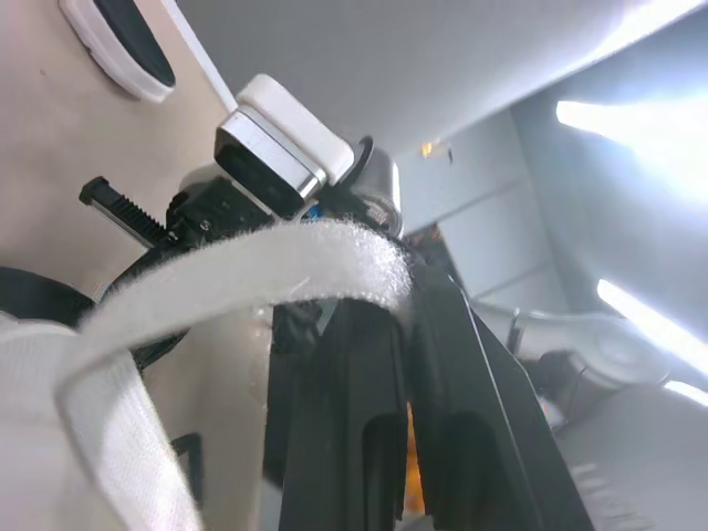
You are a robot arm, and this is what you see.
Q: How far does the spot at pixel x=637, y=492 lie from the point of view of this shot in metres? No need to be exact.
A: 0.24 m
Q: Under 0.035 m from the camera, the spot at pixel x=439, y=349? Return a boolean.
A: False
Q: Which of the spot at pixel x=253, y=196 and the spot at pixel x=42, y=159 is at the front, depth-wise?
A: The spot at pixel x=253, y=196
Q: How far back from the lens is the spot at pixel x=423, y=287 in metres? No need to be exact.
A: 0.07 m
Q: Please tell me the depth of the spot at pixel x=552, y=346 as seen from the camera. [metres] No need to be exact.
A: 0.34 m
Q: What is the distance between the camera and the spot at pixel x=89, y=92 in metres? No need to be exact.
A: 0.31 m
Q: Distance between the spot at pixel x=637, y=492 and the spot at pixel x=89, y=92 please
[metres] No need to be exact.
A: 0.44 m
